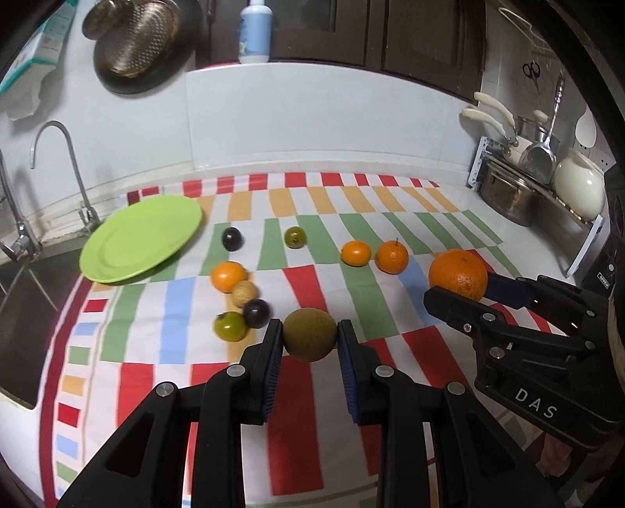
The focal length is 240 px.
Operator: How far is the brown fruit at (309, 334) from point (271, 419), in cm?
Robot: 10.1
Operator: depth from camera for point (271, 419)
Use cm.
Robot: 15.3
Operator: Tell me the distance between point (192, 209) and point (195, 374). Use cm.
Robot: 26.2
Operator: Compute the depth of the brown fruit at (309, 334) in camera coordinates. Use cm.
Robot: 10.7
